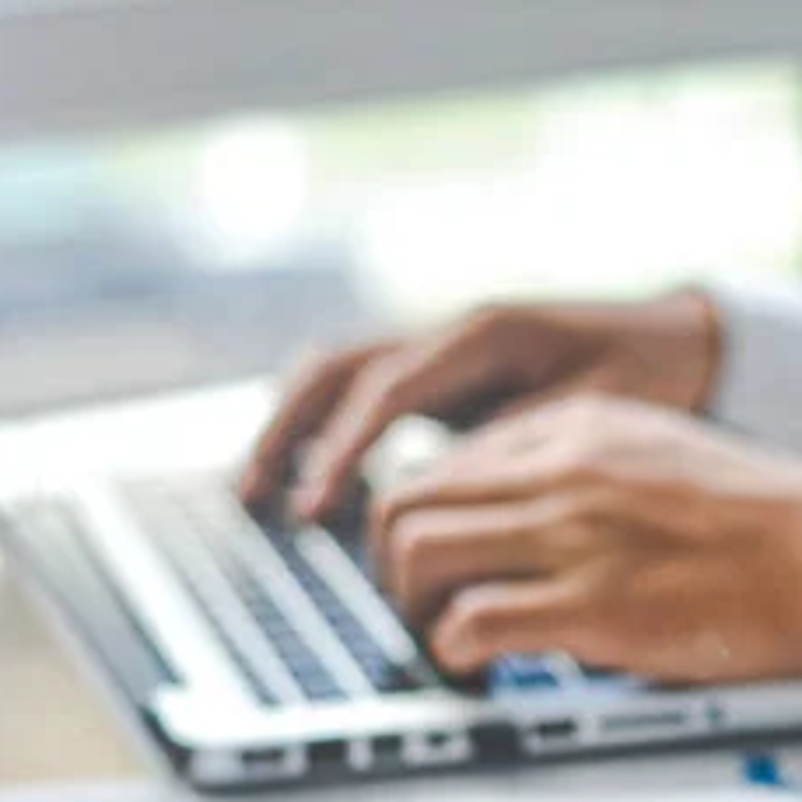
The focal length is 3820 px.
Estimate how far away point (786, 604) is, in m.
1.073
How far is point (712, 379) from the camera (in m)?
1.243
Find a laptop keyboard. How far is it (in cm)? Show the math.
Location: (309, 604)
Edge pixels: (127, 499), (621, 681)
Apparent size = √((621 − 127)² + (681 − 499)²) = 526 px
True size ≈ 15.6 cm
Distance = focal length × true size / apparent size = 3820 × 15.6 / 526 = 113.3 cm
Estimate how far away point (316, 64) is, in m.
1.561
